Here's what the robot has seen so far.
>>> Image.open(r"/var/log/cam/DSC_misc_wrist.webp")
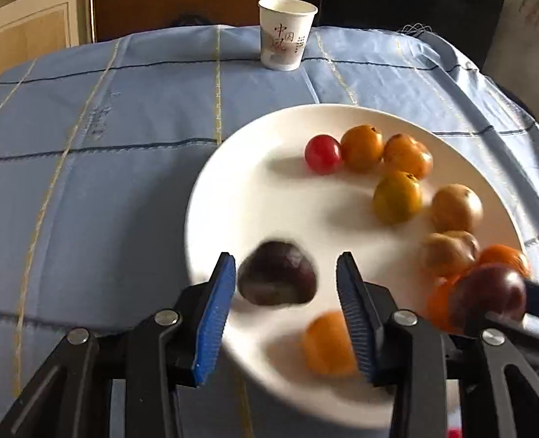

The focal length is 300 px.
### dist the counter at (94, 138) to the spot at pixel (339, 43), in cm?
38.1 cm

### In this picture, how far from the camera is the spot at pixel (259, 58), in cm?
36.8 cm

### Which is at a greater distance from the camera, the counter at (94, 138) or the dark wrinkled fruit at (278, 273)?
The counter

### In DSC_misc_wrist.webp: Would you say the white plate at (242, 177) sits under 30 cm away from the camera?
Yes

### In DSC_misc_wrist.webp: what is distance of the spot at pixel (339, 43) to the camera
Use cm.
41.2 cm

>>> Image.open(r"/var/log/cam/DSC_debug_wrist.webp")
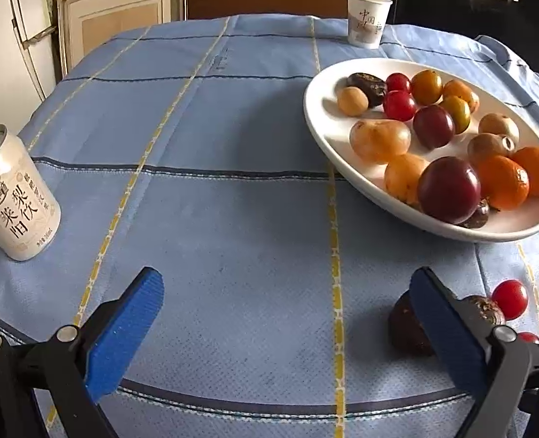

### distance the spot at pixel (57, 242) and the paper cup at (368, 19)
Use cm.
47.9 cm

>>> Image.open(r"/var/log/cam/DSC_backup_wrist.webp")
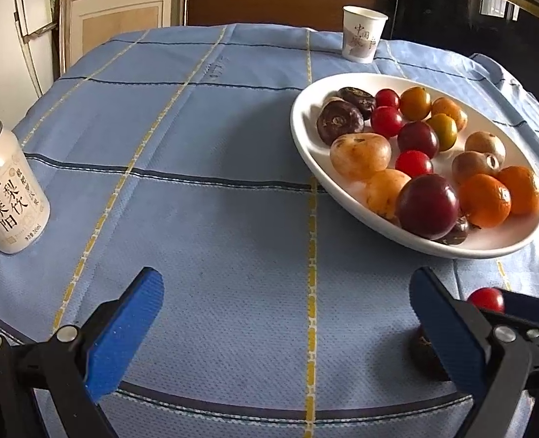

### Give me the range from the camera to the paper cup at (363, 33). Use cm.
38.3 cm

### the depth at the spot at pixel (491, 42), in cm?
91.3 cm

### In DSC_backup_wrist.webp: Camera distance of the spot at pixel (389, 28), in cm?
99.7 cm

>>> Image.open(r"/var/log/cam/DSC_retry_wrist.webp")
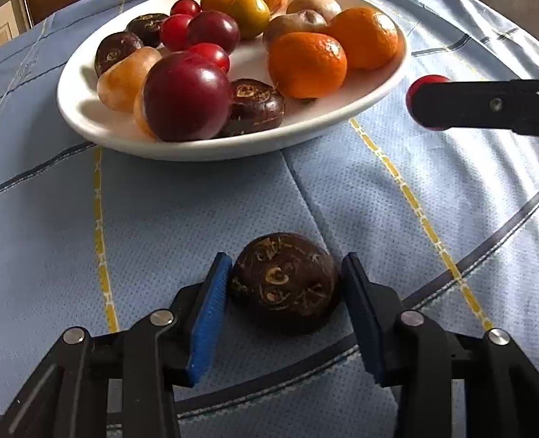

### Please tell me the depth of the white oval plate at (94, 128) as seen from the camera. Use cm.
13.0 cm

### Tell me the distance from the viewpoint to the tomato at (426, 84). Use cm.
10.1 cm

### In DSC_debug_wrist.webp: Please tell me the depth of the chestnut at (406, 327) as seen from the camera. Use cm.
14.1 cm

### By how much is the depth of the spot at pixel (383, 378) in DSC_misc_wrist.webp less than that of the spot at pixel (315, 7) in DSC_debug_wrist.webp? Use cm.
93.4 cm

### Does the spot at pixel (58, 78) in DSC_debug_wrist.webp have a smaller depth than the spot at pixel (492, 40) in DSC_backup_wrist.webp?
No

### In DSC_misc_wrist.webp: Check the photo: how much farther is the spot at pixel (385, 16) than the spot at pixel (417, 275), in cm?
74.5 cm

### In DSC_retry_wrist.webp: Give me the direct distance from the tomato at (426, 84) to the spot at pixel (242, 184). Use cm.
10.0 cm

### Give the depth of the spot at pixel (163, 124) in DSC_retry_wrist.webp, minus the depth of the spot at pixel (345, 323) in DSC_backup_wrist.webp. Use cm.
-5.9 cm

